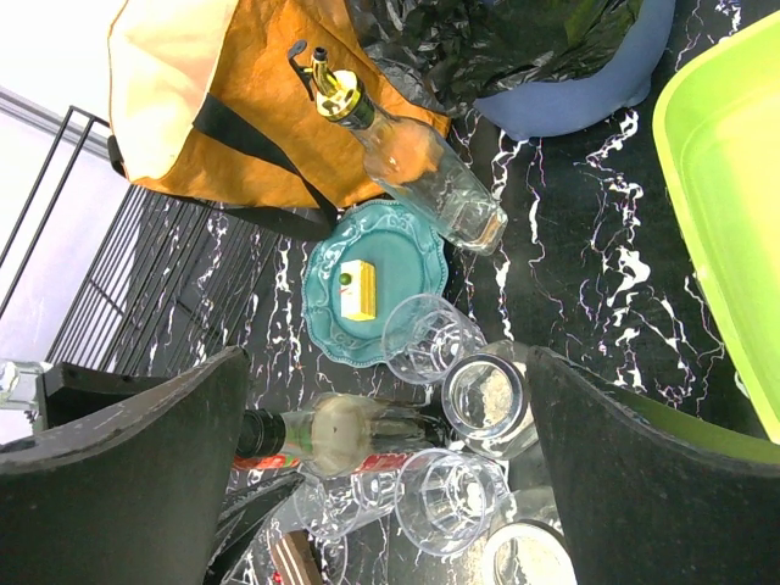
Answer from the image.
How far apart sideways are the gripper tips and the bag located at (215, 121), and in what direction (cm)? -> Approximately 15.4 cm left.
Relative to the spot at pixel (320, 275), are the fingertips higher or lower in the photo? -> The fingertips are lower in the photo.
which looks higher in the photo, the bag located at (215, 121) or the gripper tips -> In the photo, the bag located at (215, 121) appears higher than the gripper tips.
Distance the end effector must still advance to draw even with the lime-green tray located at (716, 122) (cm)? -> Around 30.6 cm to go.
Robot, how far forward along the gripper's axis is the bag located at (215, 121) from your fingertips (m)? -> 0.305 m forward.
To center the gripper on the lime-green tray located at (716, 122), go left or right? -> It's right for the lime-green tray located at (716, 122).
